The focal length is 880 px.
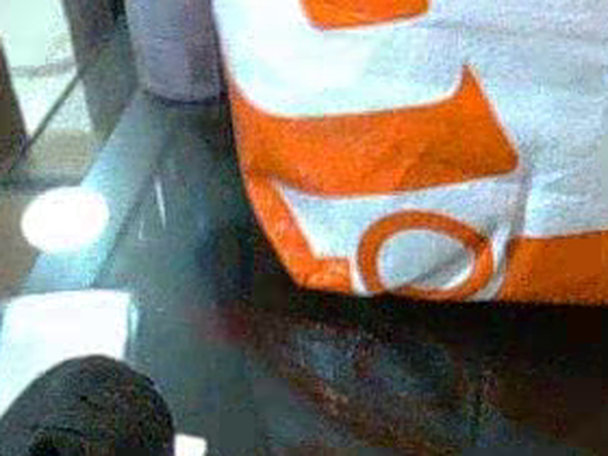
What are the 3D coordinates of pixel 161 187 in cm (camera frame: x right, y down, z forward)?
(-7.3, -1.9, 46.7)

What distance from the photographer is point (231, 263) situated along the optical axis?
418mm

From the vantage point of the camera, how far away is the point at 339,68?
327 mm

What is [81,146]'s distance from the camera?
0.51m

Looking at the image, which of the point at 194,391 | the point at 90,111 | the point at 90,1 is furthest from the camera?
the point at 90,1

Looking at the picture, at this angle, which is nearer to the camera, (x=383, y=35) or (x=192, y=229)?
(x=383, y=35)

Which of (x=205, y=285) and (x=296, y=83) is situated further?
(x=205, y=285)

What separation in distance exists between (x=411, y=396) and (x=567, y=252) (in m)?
0.09

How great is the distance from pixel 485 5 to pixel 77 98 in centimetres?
31.8

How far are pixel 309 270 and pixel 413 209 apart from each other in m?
0.06

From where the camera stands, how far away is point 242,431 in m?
0.34

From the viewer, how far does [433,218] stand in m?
0.34

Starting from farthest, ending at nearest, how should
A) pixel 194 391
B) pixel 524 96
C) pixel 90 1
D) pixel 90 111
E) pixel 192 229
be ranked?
1. pixel 90 1
2. pixel 90 111
3. pixel 192 229
4. pixel 194 391
5. pixel 524 96

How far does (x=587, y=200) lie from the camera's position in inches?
12.71

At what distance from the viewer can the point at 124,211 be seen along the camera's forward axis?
45.4cm

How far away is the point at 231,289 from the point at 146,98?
0.573ft

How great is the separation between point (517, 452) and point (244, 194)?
199mm

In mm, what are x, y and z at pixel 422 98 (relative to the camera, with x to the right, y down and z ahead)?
(42, -45, 318)

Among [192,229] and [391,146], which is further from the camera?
[192,229]

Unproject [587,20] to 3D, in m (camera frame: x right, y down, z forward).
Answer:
(0.092, -0.067, 0.286)

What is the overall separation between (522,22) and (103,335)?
21.3 centimetres

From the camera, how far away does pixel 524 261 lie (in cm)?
34.7

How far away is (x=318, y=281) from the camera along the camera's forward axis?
1.264 ft
